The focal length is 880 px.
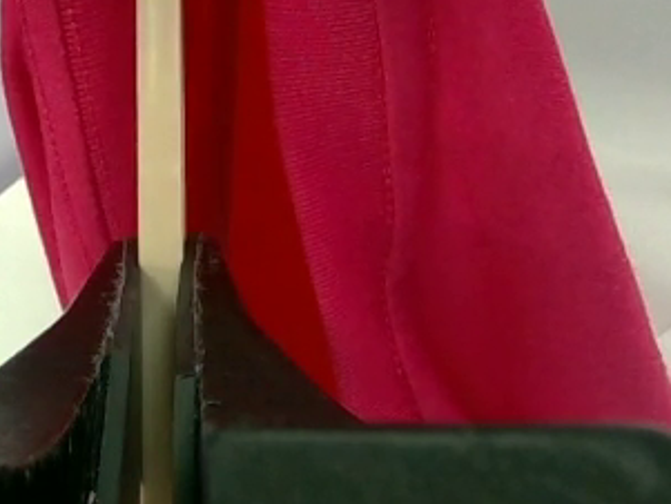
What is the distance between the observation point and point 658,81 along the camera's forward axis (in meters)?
0.619

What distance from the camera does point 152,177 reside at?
132mm

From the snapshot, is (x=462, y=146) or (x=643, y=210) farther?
(x=643, y=210)

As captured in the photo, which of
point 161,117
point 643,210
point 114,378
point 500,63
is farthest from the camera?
point 643,210

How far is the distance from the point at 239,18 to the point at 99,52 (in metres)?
0.032

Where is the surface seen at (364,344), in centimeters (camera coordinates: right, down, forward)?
(0.5, 1.8, 18.3)

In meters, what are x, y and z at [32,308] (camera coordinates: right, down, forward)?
(-0.210, 0.040, 0.597)

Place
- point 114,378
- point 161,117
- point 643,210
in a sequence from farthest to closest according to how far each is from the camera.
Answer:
point 643,210, point 161,117, point 114,378

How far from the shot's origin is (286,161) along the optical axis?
0.547 feet

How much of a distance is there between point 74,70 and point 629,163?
1.587ft

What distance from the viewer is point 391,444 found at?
35 millimetres

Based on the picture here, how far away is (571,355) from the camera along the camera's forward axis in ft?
0.594

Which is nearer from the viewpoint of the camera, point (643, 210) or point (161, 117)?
point (161, 117)

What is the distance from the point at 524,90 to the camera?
0.519 feet

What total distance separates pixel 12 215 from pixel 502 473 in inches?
27.44

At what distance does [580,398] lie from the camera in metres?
0.182

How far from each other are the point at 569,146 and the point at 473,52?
0.94 inches

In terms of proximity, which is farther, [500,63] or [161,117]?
[500,63]

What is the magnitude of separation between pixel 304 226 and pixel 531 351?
5.1 cm

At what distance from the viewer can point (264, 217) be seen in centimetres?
17.4

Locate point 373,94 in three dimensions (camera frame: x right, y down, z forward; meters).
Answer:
(0.007, -0.029, 0.160)

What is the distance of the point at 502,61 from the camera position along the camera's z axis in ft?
0.512
